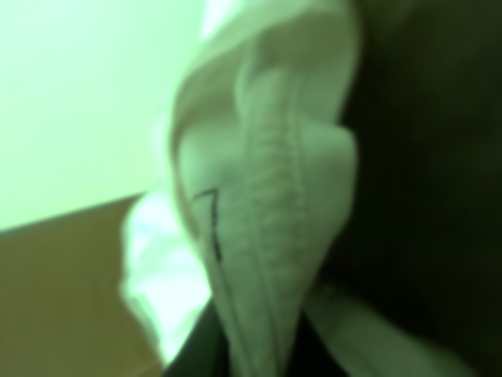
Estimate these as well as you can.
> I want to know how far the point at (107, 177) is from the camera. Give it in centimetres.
It's 40.7 cm away.
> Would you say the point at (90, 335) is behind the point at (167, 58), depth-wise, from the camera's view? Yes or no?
Yes.
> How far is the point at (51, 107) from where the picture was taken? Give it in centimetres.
Roughly 27.7 cm from the viewpoint.
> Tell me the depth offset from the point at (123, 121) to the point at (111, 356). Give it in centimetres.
It's 6.4 cm farther away.
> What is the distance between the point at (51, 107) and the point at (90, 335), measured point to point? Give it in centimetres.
roughly 26.8 cm
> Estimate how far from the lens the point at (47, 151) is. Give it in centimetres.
About 32.2 cm from the camera.
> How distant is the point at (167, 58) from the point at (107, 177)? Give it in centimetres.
That's roughly 18.8 cm.
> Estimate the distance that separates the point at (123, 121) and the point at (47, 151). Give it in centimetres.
roughly 7.6 cm
